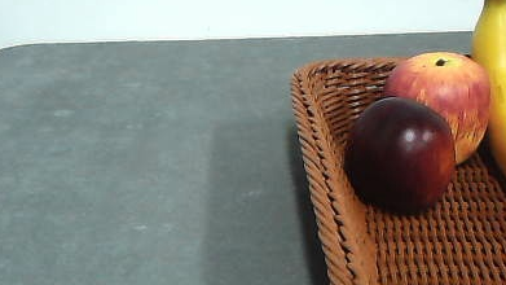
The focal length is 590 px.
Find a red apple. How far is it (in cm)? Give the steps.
Location: (445, 82)
Opposite edges: (409, 58), (484, 129)
Size in the image = sqrt((484 - 409)**2 + (129 - 58)**2) = 103 px
Actual size ~ 6.6 cm
Depth = focal length * actual size / size in the image = 590 * 6.6 / 103 = 37.8 cm
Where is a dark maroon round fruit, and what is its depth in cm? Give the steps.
Location: (399, 161)
Opposite edges: (349, 141), (454, 168)
Size in the image = sqrt((454 - 349)**2 + (168 - 141)**2) = 108 px
Actual size ~ 6.1 cm
Depth = focal length * actual size / size in the image = 590 * 6.1 / 108 = 33.3 cm
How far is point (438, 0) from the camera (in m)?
0.69
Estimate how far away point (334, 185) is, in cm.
28.4
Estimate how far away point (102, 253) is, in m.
0.35
